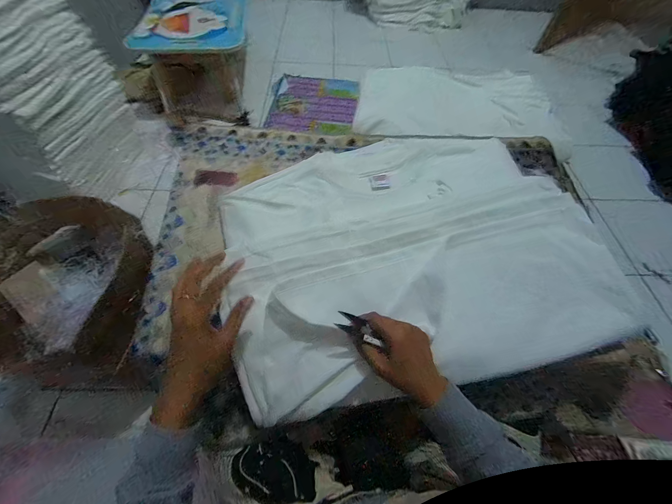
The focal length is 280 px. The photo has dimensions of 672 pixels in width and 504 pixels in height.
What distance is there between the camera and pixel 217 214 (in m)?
0.486

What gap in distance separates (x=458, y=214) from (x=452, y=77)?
729 millimetres

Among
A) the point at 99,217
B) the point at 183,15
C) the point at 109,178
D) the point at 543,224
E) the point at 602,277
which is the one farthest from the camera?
the point at 183,15

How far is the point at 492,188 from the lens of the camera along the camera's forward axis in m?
0.495

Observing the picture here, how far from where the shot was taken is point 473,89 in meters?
0.938

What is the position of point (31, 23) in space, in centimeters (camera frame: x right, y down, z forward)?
(-73.3, -54.9, 67.9)

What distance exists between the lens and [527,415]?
0.478 meters

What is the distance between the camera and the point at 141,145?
1.018 metres

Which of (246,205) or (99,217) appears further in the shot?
(99,217)

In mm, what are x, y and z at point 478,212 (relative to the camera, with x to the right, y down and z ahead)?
(239, -67, 475)

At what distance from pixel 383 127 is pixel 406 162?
0.370 meters

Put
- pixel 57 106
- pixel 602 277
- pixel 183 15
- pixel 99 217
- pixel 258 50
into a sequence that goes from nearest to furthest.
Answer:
1. pixel 602 277
2. pixel 99 217
3. pixel 57 106
4. pixel 183 15
5. pixel 258 50

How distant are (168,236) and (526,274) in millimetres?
579

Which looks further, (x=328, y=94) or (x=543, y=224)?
(x=328, y=94)

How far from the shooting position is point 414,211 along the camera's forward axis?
48.4 cm

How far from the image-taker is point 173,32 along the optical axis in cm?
104.6

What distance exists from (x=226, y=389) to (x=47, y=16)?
101.2cm

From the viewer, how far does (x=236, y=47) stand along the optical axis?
3.617ft

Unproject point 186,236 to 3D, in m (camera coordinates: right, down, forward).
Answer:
(-0.247, -0.025, 0.467)

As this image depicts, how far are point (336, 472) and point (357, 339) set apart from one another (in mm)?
253

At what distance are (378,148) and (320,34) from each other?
1.373 m

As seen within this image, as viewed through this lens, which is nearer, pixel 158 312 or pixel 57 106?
pixel 158 312

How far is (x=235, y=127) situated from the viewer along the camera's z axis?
55.6cm
